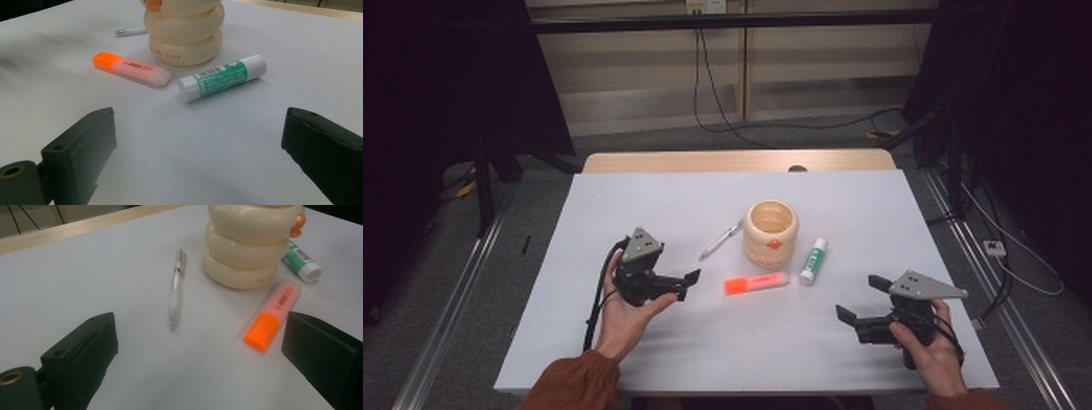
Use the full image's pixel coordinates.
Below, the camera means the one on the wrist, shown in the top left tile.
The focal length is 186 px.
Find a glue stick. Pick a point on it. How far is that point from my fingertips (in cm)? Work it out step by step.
Where the fingertips would meet: pixel (195, 116), depth: about 11.2 cm
Glue stick: pixel (223, 77), depth: about 18.9 cm
Ahead = object depth - fingertip depth = 18.9 - 11.2 = 7.7 cm
Right of the fingertips: about 3.4 cm
Down from the fingertips: about -3.4 cm
Distance = sqrt(ahead^2 + right^2 + down^2) = sqrt(7.7^2 + 3.4^2 + (-3.4)^2) = 9.1 cm
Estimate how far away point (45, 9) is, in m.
0.470
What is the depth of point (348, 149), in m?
0.061
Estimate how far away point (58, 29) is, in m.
0.372
